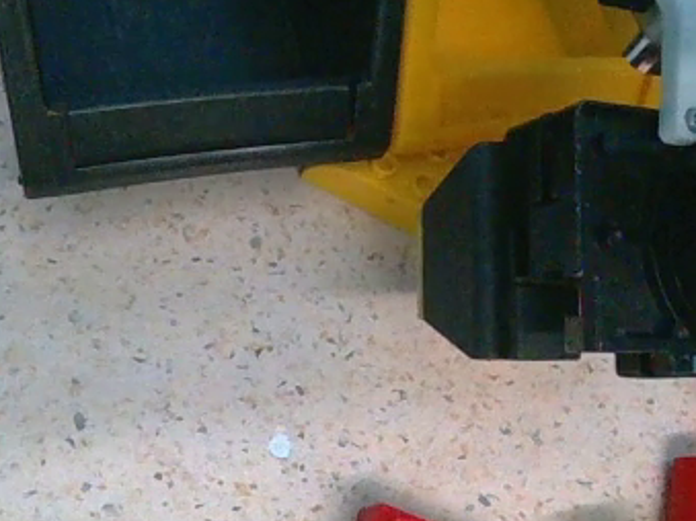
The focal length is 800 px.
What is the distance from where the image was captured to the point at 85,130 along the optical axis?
232mm

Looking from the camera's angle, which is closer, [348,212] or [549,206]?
[549,206]

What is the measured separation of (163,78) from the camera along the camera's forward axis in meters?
0.289

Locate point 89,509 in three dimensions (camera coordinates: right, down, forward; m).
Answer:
(-0.077, 0.075, 0.232)

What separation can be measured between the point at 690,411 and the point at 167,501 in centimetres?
20.1

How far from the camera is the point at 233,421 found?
0.255 meters

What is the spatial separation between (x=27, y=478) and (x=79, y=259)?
0.072 meters

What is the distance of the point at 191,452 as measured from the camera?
24.7 centimetres

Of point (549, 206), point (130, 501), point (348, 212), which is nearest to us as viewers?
point (549, 206)

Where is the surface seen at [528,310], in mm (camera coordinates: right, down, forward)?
(47, 13, 212)

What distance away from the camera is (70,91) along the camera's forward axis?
276mm

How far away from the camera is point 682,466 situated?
29.3 centimetres

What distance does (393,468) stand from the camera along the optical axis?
0.873ft

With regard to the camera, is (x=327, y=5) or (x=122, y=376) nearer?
(x=122, y=376)

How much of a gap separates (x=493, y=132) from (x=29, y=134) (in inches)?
6.21

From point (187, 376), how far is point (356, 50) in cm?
12.0

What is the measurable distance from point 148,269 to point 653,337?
157mm

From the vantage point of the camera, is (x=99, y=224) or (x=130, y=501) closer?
(x=130, y=501)

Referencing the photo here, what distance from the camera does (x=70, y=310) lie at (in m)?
0.252

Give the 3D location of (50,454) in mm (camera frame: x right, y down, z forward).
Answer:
(-90, 59, 234)

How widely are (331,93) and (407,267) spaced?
73 millimetres

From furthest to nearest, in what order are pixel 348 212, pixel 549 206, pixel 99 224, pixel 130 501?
pixel 348 212
pixel 99 224
pixel 130 501
pixel 549 206

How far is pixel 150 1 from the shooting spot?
0.982 feet
